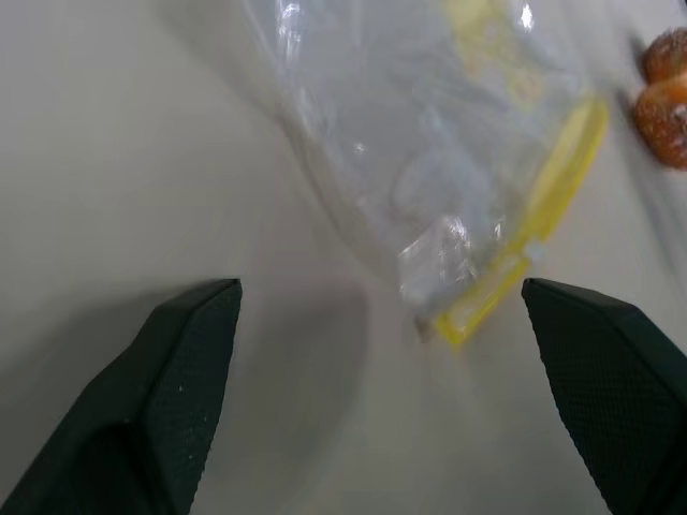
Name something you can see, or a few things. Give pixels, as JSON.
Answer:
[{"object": "bag", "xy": [429, 140]}]

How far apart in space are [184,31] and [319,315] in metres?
0.082

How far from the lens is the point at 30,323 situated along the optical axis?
0.249ft

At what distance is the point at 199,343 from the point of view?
0.072m

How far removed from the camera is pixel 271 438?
0.093 metres

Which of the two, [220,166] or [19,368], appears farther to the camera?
[220,166]

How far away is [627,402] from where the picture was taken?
66mm

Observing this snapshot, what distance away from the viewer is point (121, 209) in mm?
90

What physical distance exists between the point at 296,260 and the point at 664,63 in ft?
1.381

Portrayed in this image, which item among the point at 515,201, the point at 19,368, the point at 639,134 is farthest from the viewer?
the point at 639,134

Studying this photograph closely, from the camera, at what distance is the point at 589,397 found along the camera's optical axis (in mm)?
75

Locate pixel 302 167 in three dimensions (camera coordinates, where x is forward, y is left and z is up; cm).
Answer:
(12.1, 1.2, 2.7)

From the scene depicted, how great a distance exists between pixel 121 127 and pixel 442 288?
100 millimetres

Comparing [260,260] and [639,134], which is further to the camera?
[639,134]

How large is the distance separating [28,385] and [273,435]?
0.154 ft

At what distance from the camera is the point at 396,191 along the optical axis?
0.455ft

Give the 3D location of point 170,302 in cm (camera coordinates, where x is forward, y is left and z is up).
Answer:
(7.7, 3.1, -0.7)

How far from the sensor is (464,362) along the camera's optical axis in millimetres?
133
